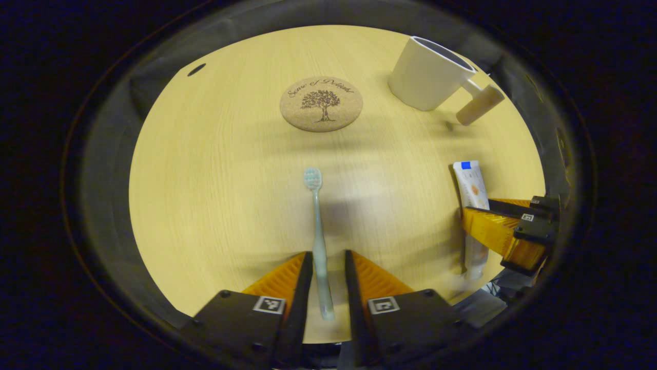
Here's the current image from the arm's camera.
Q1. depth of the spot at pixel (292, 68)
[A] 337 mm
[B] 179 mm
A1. B

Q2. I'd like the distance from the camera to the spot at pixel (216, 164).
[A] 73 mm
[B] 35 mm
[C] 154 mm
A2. C

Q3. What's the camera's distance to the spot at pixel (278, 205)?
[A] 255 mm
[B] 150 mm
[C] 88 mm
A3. B

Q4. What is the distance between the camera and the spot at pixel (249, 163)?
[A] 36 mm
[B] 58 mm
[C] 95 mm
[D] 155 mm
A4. D

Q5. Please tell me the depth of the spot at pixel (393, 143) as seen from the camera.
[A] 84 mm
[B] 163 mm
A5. B

